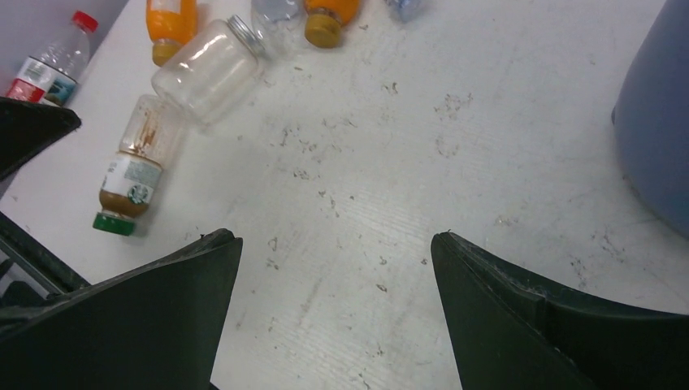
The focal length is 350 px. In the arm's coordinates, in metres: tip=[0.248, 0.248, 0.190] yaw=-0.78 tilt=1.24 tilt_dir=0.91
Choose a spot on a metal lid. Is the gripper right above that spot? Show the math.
Metal lid: at (237, 26)
Spot straight below the gripper: (406, 280)
Offset right in the image: about -0.163 m
Offset up in the image: about 0.283 m
Image right, in the arm's axes = (cos(yaw), sin(yaw)) = (cos(-0.78), sin(-0.78)) = (0.711, -0.703)
Image up, in the arm's axes = (-sin(yaw), cos(yaw)) = (0.703, 0.711)
Move = offset right * image right + offset up * image up = -0.163 * (0.711, -0.703) + 0.283 * (0.703, 0.711) = (0.083, 0.316) m
Target = tip + move = (0.248, 0.248) + (0.083, 0.316) = (0.331, 0.564) m
Length of the move = sqrt(0.083^2 + 0.316^2) = 0.327 m
Lined up (within 0.02 m)? 0.327 >= 0.02, so no
